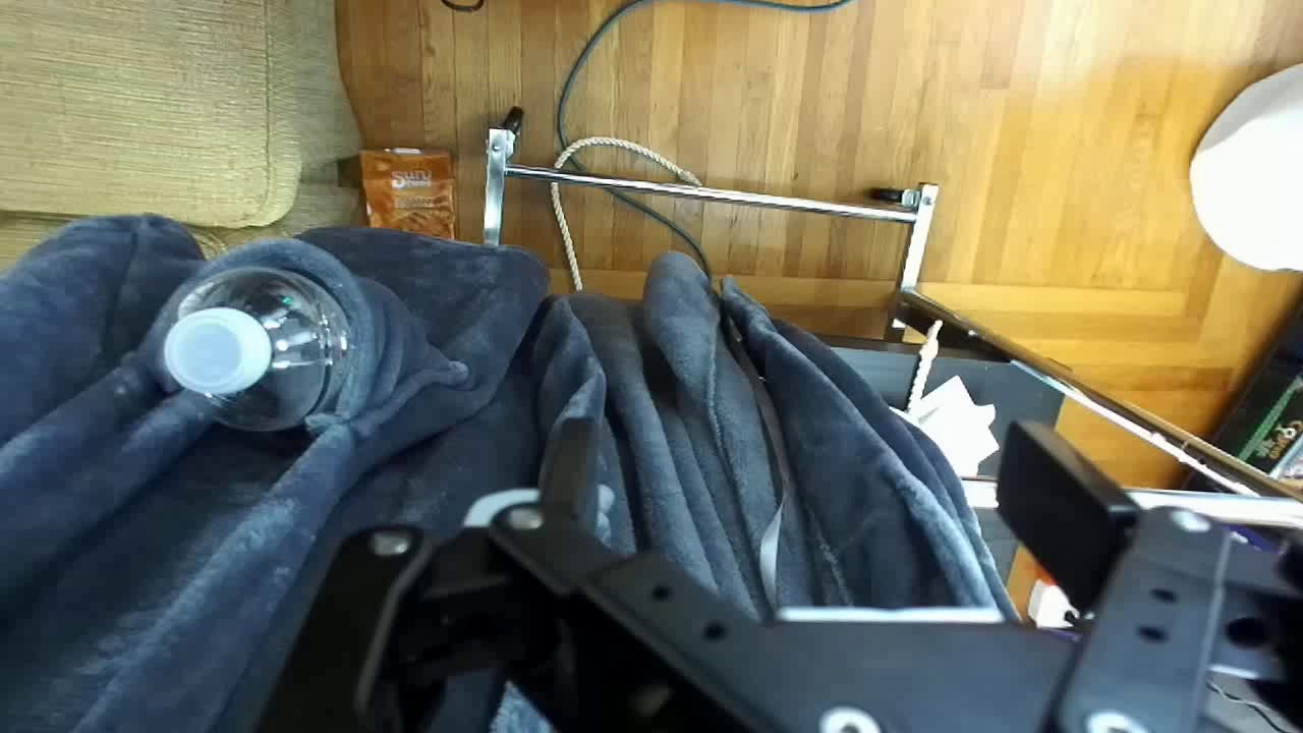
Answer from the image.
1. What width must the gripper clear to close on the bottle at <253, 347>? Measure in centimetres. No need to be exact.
About 7 centimetres.
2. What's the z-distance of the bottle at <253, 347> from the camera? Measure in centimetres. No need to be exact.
About 25 centimetres.
